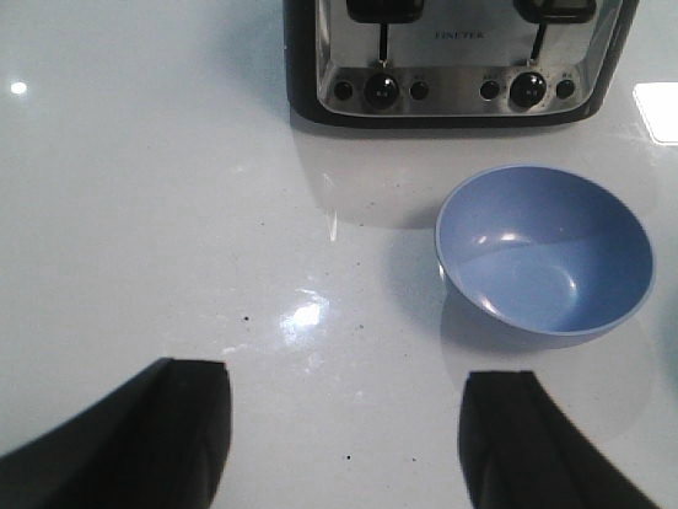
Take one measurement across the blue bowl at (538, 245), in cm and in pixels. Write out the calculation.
Actual span ≈ 13.2 cm
Opposite edges: (461, 184), (627, 317)
Span in pixels = √((627 − 461)² + (317 − 184)²) = 213 px
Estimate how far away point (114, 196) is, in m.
0.475
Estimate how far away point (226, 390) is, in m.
0.109
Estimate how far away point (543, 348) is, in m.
0.372
